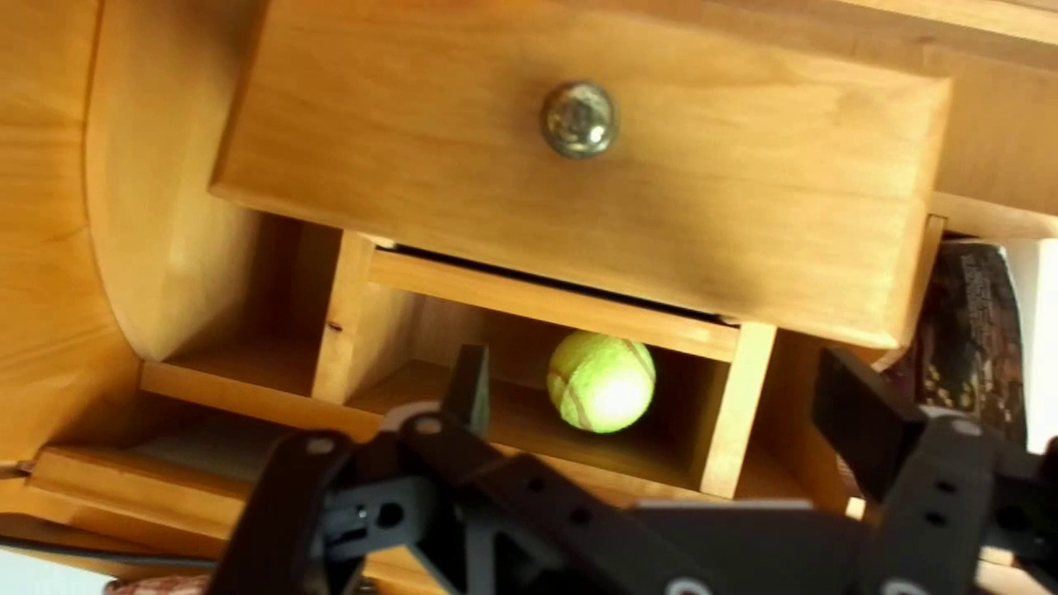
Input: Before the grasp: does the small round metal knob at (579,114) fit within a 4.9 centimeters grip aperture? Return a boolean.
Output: true
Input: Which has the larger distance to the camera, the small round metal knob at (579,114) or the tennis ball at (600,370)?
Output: the tennis ball
